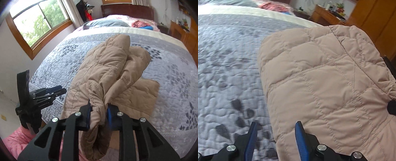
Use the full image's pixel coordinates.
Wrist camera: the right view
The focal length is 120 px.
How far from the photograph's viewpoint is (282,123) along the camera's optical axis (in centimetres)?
14.4

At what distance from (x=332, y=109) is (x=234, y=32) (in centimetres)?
40.3

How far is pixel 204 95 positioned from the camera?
0.190 meters

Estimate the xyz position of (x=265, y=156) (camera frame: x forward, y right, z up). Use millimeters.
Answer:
(175, -49, -128)

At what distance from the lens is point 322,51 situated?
18.6 cm

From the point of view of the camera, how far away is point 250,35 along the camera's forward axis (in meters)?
0.396

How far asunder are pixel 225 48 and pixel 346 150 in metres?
0.368

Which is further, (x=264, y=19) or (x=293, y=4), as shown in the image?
(x=293, y=4)

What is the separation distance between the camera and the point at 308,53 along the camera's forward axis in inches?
7.45

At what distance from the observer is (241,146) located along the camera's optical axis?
70 mm

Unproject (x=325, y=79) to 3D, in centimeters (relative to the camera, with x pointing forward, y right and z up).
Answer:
(16.2, 3.8, 0.2)

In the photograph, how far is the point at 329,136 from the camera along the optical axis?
12.5 cm

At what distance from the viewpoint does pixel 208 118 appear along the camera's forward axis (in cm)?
16.9

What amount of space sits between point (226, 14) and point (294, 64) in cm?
51.9

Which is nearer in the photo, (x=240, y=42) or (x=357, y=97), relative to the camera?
(x=357, y=97)

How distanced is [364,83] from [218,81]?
0.273 metres

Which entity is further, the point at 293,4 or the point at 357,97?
the point at 293,4
